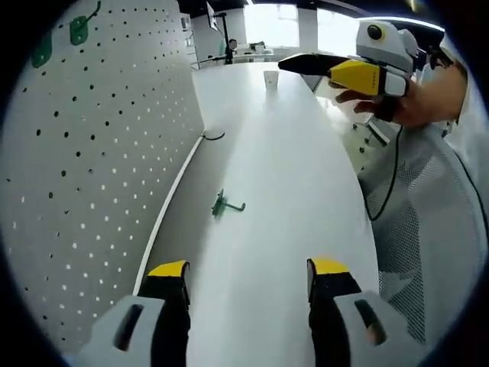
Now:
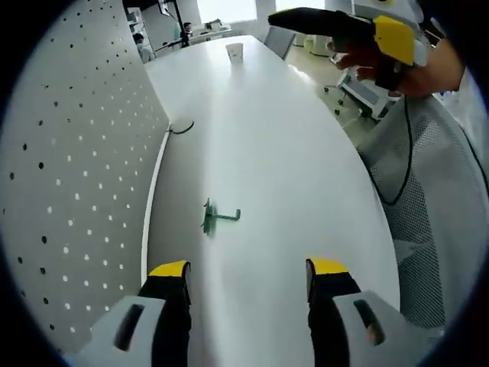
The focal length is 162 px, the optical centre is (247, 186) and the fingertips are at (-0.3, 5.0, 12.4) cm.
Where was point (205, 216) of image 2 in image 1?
[216, 202]
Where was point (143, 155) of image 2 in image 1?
[174, 155]
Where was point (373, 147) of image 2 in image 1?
[372, 175]
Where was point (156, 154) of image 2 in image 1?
[187, 153]
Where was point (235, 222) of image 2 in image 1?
[240, 212]
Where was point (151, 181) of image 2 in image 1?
[174, 181]
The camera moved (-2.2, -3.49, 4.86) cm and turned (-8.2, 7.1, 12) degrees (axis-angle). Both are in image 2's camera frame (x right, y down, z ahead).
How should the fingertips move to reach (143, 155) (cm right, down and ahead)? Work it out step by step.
Same point in image 1: (174, 155)
Lens distortion: too large to triangulate
Depth ≈ 21.3 cm
Right of the camera ≈ -16.3 cm
Down from the camera ≈ -4.8 cm
From the fingertips = (right, down, depth) - fingertips = (-16.3, -4.8, 21.3) - (-0.3, 5.0, 12.4) = (-16.0, -9.8, 8.9) cm
Between the fingers? no
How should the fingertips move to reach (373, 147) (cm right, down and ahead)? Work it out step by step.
Same point in image 1: (372, 175)
Lens distortion: too large to triangulate
Depth ≈ 21.0 cm
Right of the camera ≈ 21.7 cm
Down from the camera ≈ -6.6 cm
From the fingertips = (right, down, depth) - fingertips = (21.7, -6.6, 21.0) - (-0.3, 5.0, 12.4) = (22.0, -11.6, 8.6) cm
Between the fingers? no
